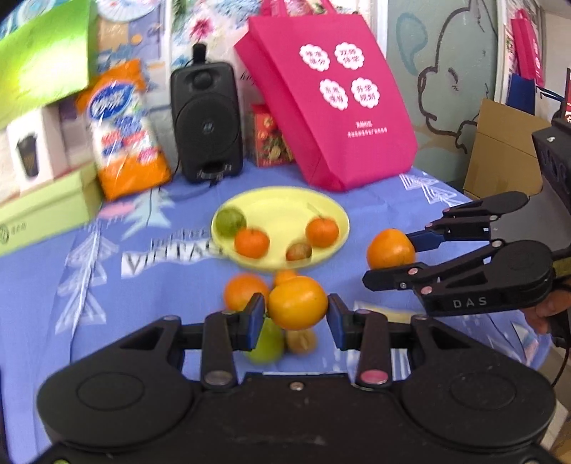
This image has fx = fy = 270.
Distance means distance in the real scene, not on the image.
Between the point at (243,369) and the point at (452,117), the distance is 113.4 cm.
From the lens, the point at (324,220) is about 32.6 cm away.
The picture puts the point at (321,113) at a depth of 43.5 cm.
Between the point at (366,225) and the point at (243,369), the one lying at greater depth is the point at (366,225).
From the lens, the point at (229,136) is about 45.9 cm away.
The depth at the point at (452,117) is 87.2 cm.
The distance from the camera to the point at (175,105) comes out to 39.6 cm.
